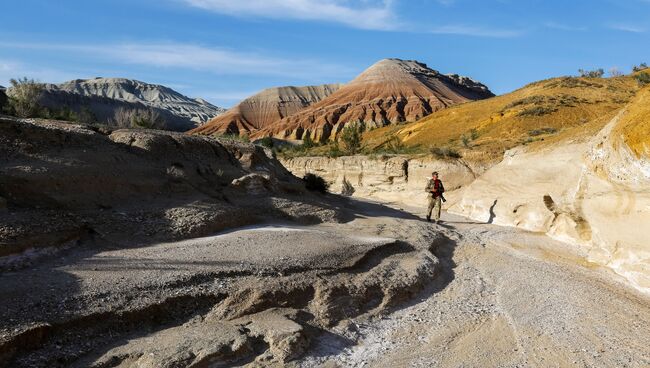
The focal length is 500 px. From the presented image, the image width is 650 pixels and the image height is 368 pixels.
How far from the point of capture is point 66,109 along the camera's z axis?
848 inches

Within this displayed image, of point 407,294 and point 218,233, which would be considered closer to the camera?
point 407,294

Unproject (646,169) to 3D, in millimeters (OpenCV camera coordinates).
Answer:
(5313, -240, 8320)

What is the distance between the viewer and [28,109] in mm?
15219

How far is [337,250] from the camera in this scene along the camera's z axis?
8086 millimetres

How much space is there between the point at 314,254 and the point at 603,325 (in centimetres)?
402

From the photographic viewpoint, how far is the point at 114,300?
5430 mm

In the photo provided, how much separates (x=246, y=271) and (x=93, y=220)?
2.77 m

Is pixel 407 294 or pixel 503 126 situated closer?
pixel 407 294

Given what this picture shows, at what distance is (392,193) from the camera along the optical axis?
23453 millimetres

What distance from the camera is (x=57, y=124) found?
34.6ft

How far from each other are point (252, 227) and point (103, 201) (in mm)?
2612

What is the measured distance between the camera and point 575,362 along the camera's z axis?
5480 mm

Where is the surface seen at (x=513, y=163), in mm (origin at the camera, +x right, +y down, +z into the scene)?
(5964, -649, 15930)

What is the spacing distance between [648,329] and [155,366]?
19.5 feet

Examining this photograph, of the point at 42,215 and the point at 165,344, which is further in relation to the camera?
the point at 42,215

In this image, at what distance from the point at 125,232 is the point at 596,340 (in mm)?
6649

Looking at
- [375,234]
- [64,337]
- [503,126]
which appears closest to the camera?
[64,337]

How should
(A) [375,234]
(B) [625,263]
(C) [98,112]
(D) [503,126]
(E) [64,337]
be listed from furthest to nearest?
(C) [98,112] > (D) [503,126] > (A) [375,234] > (B) [625,263] > (E) [64,337]

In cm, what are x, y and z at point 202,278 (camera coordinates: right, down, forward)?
(-153, 118, 629)

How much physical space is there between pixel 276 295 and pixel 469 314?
266 cm

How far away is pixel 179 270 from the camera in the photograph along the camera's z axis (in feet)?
21.0

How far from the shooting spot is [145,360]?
4.66 m
